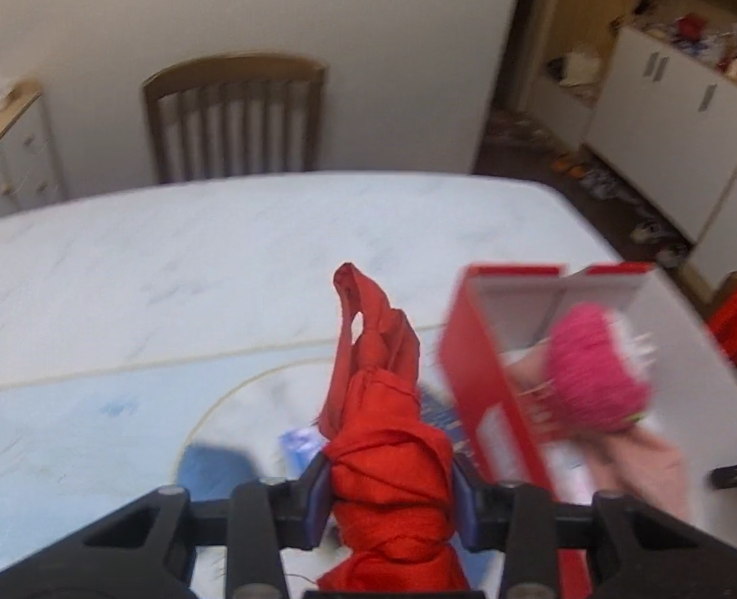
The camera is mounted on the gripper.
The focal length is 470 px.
If you measured straight from the surface at (174, 77) to the surface at (382, 394) with a ruler, what would you get in centimeters?
109.5cm
Say whether the surface at (174, 77) sits closer to the lens than the surface at (597, 329) does. True or false?
False
Where along the depth axis is the surface at (494, 92), counting from the camera in centimeters?
304.7cm
I'd like the distance from the camera to the surface at (382, 394). Answer in centimeters.
14.8cm
